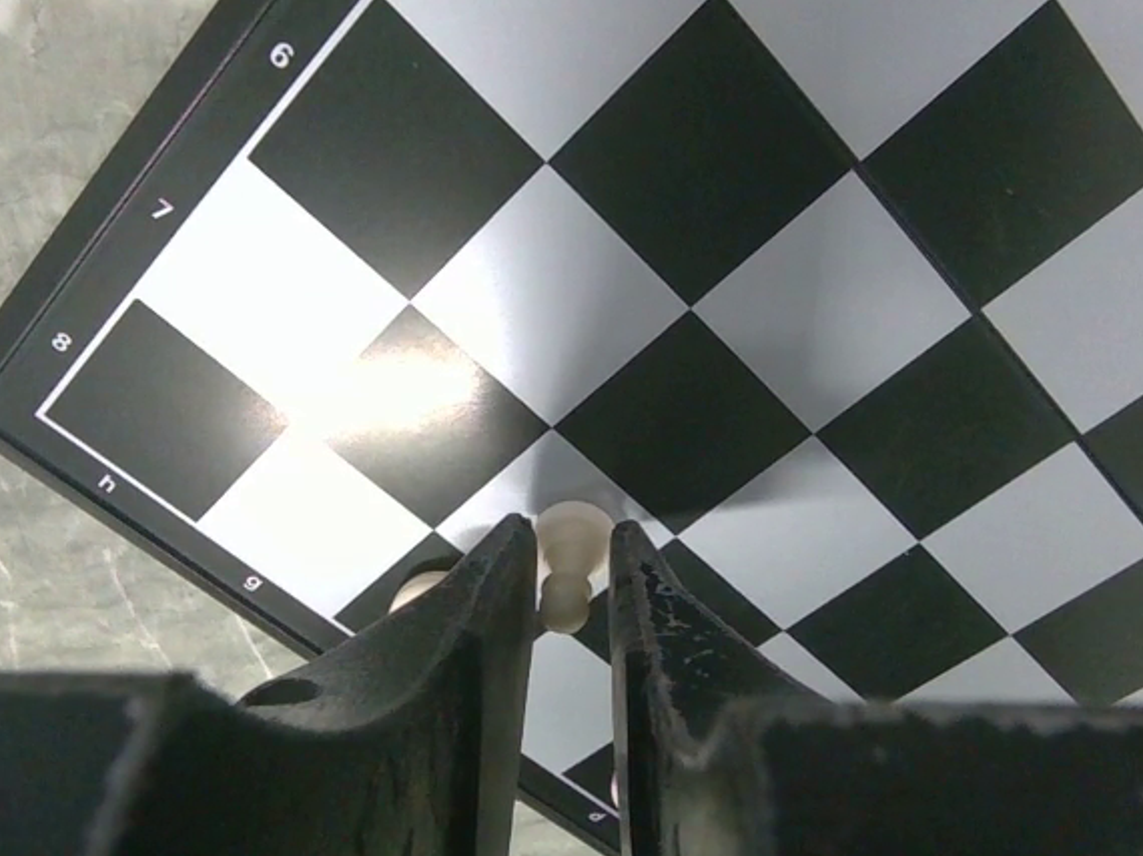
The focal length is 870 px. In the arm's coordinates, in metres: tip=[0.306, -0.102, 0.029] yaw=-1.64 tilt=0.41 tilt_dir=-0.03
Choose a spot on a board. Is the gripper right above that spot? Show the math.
Board: pixel (837, 255)
Going straight down, the gripper lands at: (571, 532)
Offset right in the picture ≈ 0.040 m
Offset up in the picture ≈ 0.048 m
Picture right, in the arm's axes = (cos(yaw), sin(yaw)) = (cos(-1.64), sin(-1.64)) = (-0.069, -0.998)
Picture up, in the arm's axes = (-sin(yaw), cos(yaw)) = (0.998, -0.069)
Move = offset right × picture right + offset up × picture up = 0.040 × (-0.069, -0.998) + 0.048 × (0.998, -0.069) = (0.045, -0.043) m
New position = tip + move = (0.306, -0.102) + (0.045, -0.043) = (0.351, -0.145) m
Distance to move = √(0.045² + (-0.043)²) = 0.062 m
Lined up (within 0.02 m)? 0.062 ≥ 0.02, so no
